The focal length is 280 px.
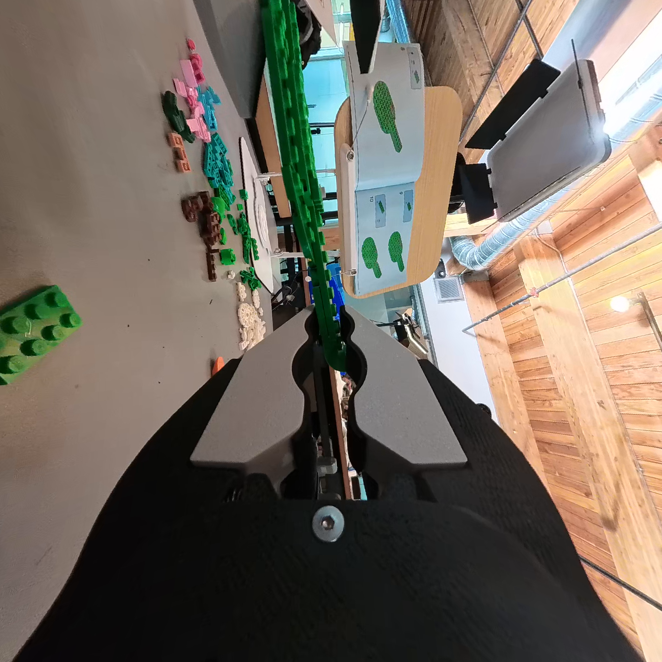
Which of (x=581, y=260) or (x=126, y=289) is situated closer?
(x=126, y=289)

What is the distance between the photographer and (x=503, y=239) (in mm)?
2701

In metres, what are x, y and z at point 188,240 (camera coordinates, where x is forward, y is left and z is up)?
(0.208, 0.106, 0.068)

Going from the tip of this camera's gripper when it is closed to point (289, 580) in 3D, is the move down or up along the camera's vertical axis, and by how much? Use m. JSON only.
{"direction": "down", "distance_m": 0.052}

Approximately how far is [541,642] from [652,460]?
369.5cm

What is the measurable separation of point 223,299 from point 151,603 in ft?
0.832

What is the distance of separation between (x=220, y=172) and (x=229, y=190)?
2.2cm

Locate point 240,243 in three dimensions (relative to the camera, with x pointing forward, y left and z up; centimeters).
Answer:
(36.2, 11.8, 11.4)

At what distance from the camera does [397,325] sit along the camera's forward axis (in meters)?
1.810

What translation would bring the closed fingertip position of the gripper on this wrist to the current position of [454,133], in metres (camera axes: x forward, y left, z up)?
(0.331, -0.217, 0.330)

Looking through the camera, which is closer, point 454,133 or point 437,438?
point 437,438

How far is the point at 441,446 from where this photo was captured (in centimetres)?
6.7

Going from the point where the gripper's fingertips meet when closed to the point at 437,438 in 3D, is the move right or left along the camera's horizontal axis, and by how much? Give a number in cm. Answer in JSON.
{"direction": "right", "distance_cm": 2.7}

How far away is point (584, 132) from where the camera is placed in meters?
0.530

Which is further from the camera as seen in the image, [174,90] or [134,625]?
[174,90]

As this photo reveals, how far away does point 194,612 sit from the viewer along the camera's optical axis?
1.59 inches

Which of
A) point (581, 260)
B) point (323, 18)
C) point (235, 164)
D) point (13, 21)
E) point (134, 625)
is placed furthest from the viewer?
point (581, 260)

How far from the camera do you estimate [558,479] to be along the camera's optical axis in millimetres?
3372

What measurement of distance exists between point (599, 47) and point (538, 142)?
7.247 feet

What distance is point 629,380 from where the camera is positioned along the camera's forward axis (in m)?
2.451

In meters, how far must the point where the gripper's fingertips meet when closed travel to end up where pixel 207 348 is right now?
0.120

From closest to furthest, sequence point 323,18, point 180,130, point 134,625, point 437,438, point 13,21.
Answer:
point 134,625
point 437,438
point 13,21
point 180,130
point 323,18

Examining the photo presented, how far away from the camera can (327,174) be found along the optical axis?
478.6cm

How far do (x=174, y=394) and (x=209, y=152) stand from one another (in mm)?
228

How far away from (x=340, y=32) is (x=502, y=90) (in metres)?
3.008

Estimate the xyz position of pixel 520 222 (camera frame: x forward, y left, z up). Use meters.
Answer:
(2.456, -1.672, 0.959)

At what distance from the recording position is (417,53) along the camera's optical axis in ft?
1.354
